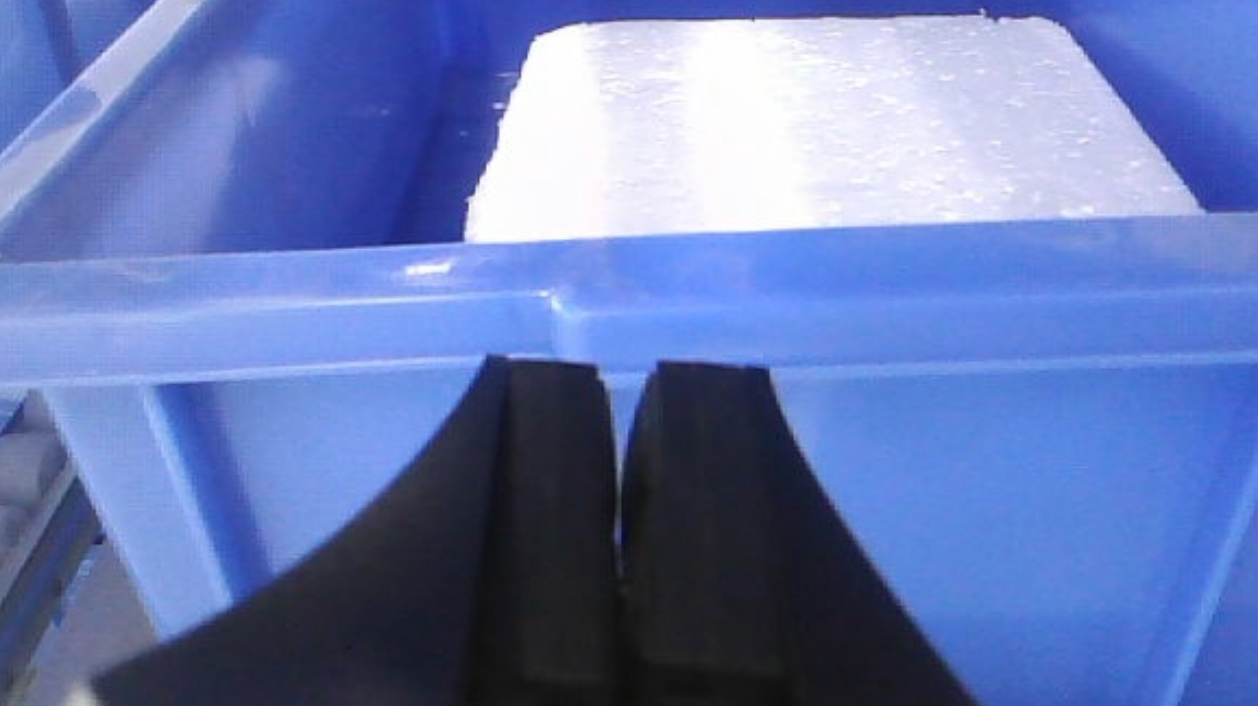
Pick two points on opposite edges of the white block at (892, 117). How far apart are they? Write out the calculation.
True span ~ 23.6 cm
Edges: (500, 134), (1125, 108)
Span in the image = sqrt((1125 - 500)**2 + (134 - 108)**2) = 626 px
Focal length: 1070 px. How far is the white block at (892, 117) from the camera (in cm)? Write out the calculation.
Depth = focal length * true span / span in the image = 1070 * 23.6 / 626 = 40.3 cm
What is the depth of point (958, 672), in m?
0.245
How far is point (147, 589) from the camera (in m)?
0.231
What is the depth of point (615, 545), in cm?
8.9
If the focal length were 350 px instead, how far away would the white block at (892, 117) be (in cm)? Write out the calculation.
Depth = focal length * true span / span in the image = 350 * 23.6 / 626 = 13.2 cm
